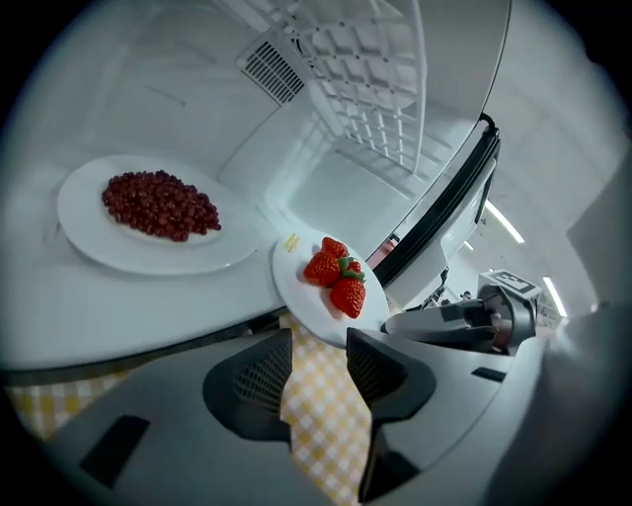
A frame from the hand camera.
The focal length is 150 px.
> depth of pixel x=315, y=348
Tell me briefly.
Around 16.5 centimetres.
> Work out how far pixel x=373, y=242 is from the camera's viewpoint. Tell me briefly.
Maybe 24.2 centimetres.
> Depth reading at pixel x=225, y=217? Tell me briefly.
11.9 centimetres, roughly.
> whats closer to the camera pixel x=325, y=370 or pixel x=434, y=241
Tell me briefly.
Pixel x=325, y=370, I think.
> Range to pixel x=400, y=298? Answer in a sentence.
It's roughly 25.1 centimetres from the lens.
> What's the distance from my viewpoint to pixel x=340, y=226? Tell me briefly.
Around 26.7 centimetres.
